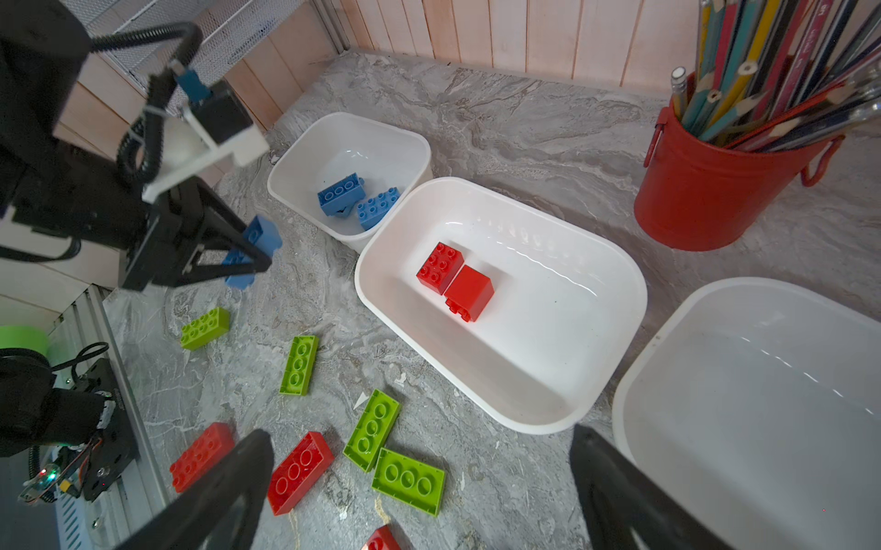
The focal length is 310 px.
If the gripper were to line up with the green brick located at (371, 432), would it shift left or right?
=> Left.
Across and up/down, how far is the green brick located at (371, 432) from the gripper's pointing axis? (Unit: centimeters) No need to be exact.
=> Left by 5 centimetres, down by 18 centimetres.
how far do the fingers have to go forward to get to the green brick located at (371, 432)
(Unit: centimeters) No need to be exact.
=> About 14 centimetres.
